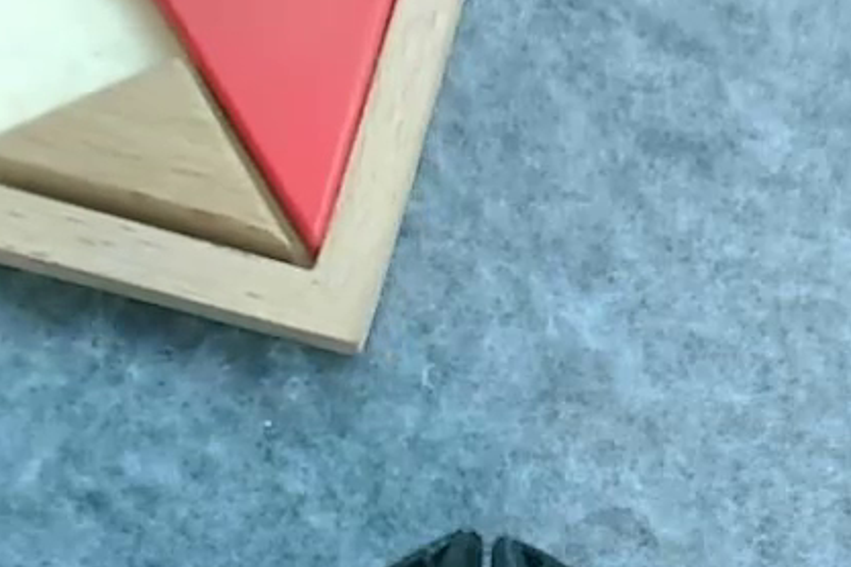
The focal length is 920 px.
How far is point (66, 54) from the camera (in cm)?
14.0
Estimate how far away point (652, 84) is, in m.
0.161
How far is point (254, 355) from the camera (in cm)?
14.1
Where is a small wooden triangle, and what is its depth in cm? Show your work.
Pixel: (141, 149)
Edge pixels: (132, 219), (176, 60)
Apparent size = √((176 − 132)² + (219 − 60)²) = 165 px
Real size ≈ 2.5 cm
Depth = focal length × real size / apparent size = 920 × 2.5 / 165 = 13.9 cm
